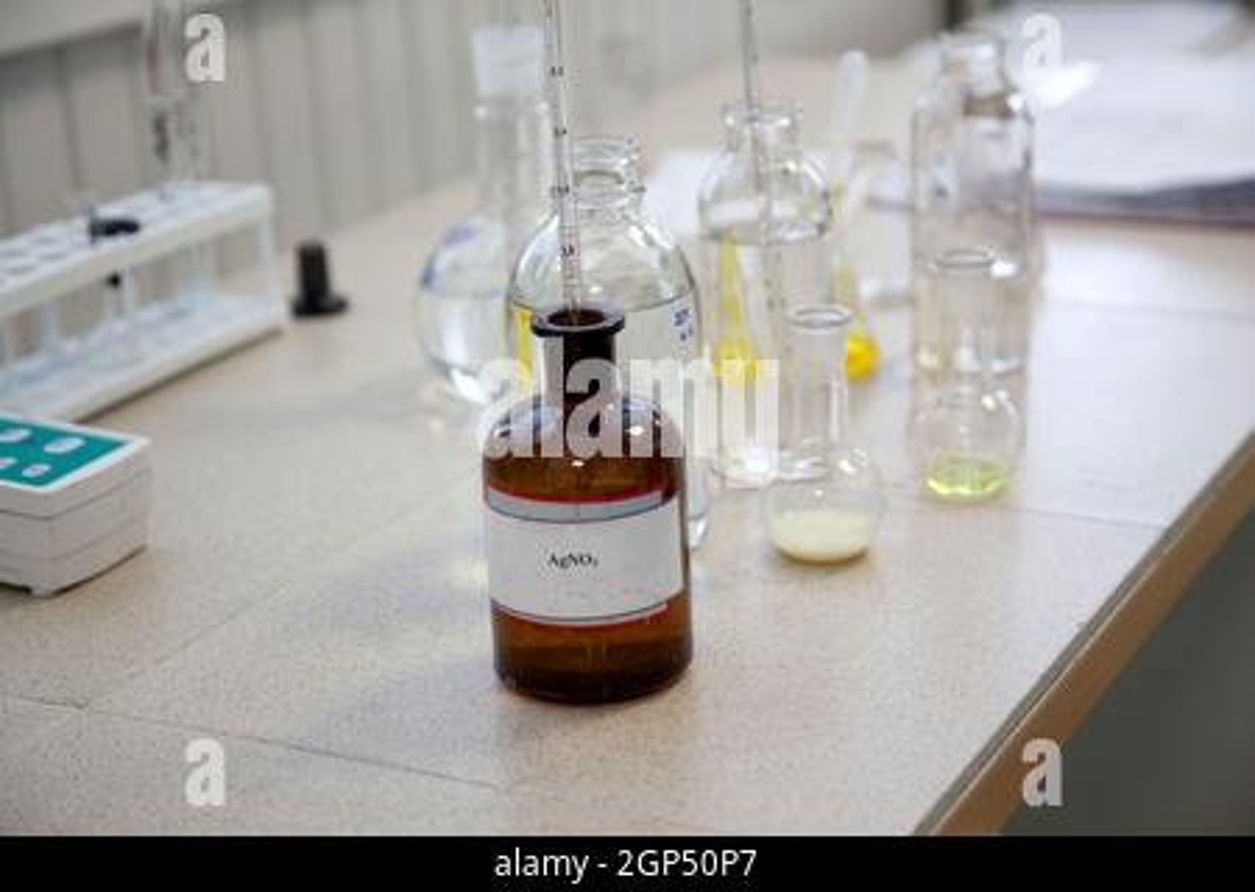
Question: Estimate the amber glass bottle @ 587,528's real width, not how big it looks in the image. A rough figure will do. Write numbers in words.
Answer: seven centimetres

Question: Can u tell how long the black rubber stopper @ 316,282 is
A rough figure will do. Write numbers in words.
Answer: four centimetres

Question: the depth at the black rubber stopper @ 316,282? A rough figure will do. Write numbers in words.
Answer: one hundred sixty-four centimetres

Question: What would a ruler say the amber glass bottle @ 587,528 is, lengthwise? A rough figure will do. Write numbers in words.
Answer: fourteen centimetres

